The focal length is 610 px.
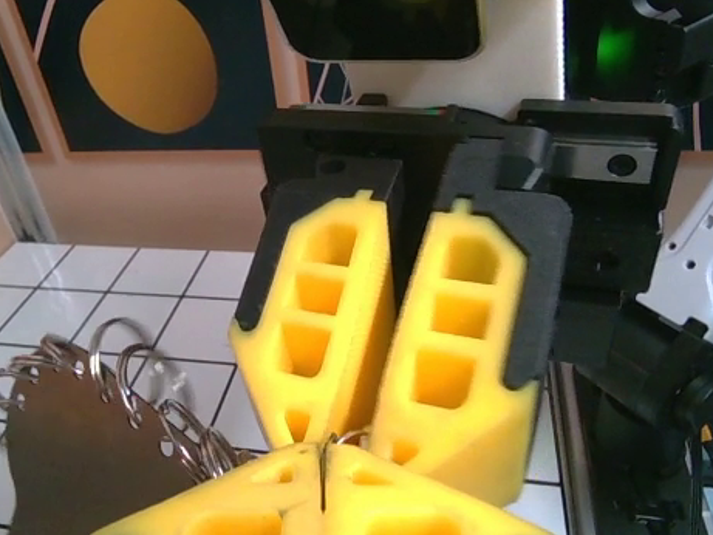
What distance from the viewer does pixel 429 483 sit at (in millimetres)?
79

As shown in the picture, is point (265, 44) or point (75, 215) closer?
point (265, 44)

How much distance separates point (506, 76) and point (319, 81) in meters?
0.594

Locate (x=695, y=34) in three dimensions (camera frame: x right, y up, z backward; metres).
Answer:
(0.117, 0.081, -0.218)

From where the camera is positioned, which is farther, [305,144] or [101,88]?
[101,88]

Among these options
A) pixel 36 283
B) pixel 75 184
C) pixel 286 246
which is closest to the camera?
pixel 286 246

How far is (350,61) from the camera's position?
0.137 meters

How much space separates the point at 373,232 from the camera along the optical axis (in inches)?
4.98

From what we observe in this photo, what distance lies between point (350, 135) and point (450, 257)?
0.136ft

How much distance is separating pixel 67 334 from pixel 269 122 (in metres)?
0.609

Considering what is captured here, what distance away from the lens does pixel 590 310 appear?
157 millimetres

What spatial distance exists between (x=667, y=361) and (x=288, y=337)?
35.5 centimetres

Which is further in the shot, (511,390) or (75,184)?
(75,184)

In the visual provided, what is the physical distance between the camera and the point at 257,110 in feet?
2.421

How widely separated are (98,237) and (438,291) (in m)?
0.863

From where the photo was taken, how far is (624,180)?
14.2 centimetres

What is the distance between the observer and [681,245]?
0.416 m

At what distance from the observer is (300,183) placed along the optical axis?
0.459ft

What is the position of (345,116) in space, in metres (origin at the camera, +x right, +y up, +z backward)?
(-0.003, 0.037, -0.149)

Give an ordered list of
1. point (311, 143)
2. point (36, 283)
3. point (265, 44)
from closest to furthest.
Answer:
point (311, 143) < point (265, 44) < point (36, 283)

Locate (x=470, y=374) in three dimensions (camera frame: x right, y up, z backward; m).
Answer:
(0.020, -0.019, -0.110)

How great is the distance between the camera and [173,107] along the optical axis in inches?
29.64

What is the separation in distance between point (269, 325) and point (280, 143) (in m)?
0.054
